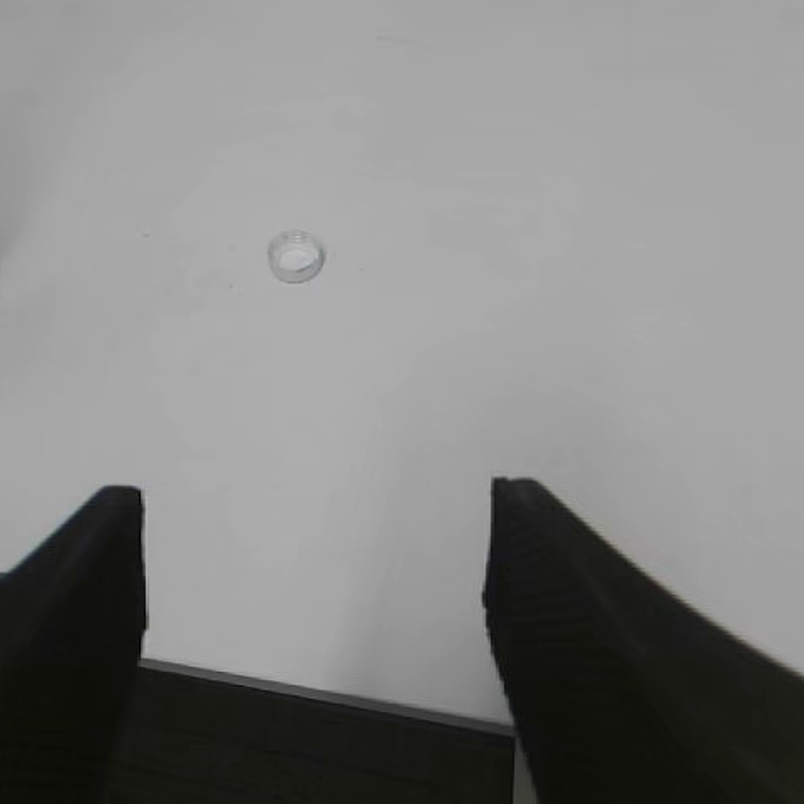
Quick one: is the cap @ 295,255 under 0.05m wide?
Yep

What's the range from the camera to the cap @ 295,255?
47cm

